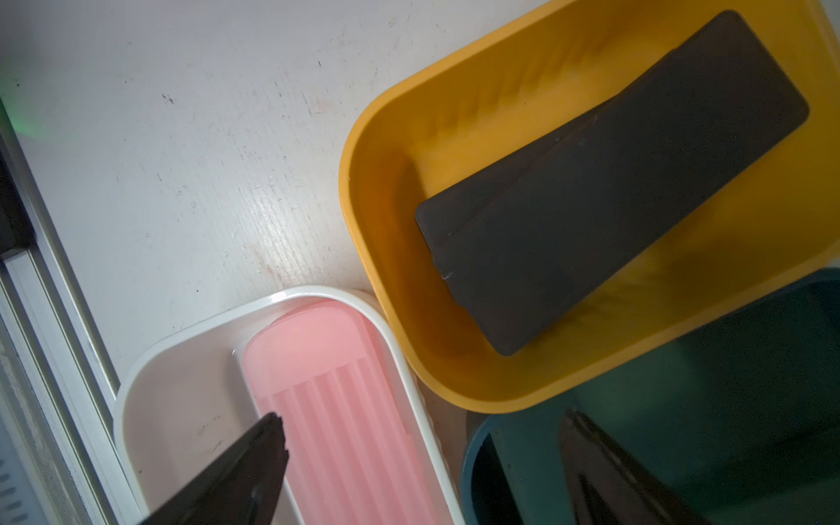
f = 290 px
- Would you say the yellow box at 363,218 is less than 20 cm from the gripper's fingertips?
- Yes
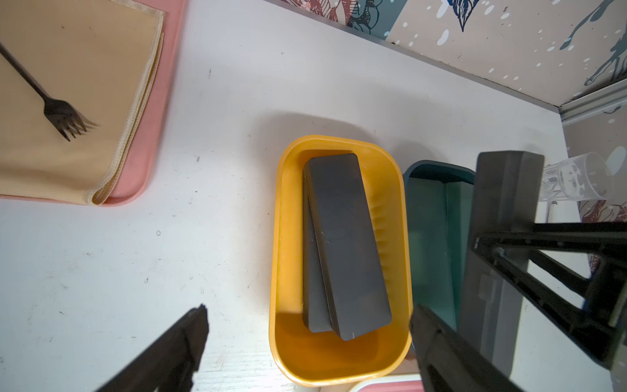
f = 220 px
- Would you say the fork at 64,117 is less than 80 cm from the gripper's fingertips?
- Yes
